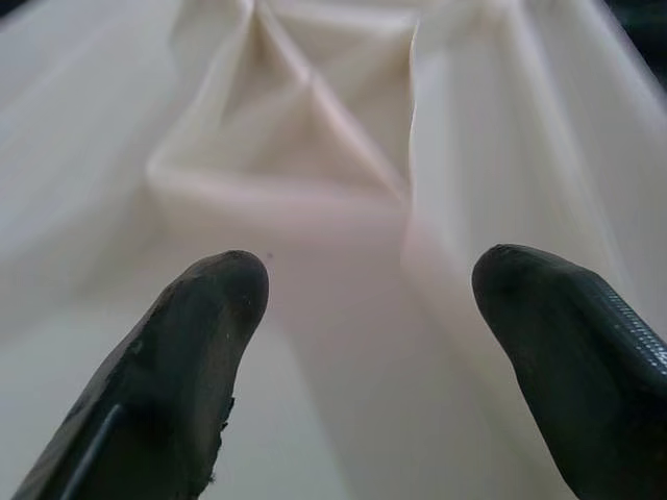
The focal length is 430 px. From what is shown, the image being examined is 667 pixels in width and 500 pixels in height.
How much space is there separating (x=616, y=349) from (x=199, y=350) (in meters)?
0.061

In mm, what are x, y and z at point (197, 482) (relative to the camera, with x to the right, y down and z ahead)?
(-22, 37, 66)

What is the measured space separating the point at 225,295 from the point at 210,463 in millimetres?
29

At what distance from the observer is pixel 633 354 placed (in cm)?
5.8

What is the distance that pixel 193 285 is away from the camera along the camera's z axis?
73mm

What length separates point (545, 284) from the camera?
75 mm

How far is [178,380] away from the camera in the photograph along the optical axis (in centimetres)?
6.0

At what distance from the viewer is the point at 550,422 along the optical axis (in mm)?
73

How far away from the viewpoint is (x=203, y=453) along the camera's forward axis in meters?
0.067

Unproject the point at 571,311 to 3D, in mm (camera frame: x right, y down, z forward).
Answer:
(37, 10, 67)

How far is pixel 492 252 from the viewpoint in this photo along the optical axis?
0.100 metres

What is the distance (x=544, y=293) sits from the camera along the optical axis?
0.074 m

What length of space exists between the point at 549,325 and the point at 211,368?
0.187ft

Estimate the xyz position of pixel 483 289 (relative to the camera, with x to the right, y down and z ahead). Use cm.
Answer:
(3.4, 0.9, 9.9)

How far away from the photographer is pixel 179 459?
61 mm
